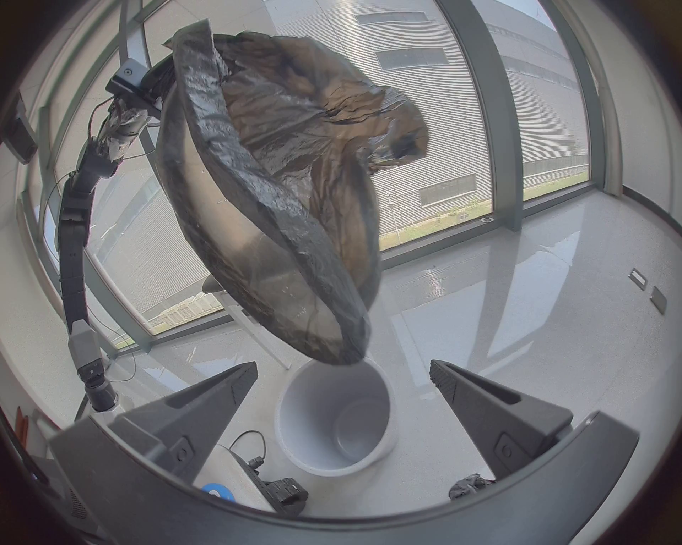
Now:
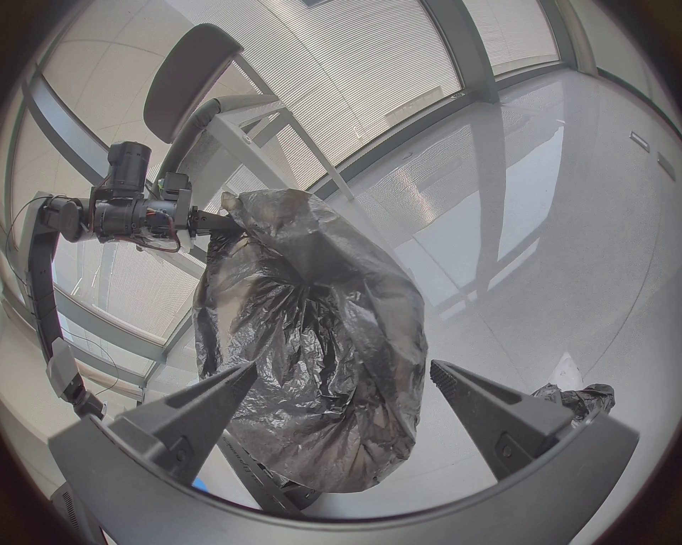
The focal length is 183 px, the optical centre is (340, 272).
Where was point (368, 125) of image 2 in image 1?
[407, 230]
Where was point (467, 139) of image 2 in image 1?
[481, 268]
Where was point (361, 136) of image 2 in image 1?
[398, 237]
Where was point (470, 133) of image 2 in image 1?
[486, 263]
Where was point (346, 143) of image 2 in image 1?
[384, 239]
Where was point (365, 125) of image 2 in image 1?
[404, 229]
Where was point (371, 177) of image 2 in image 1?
[396, 277]
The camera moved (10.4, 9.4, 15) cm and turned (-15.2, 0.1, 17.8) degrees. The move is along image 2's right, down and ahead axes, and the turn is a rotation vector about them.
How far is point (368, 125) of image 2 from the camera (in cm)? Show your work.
Match in image 1: (407, 230)
Lens distortion: too large to triangulate
Depth by eye: about 66.2 cm
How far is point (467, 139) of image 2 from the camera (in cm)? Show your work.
Match in image 1: (481, 268)
Lens distortion: too large to triangulate
Depth by eye: about 47.5 cm
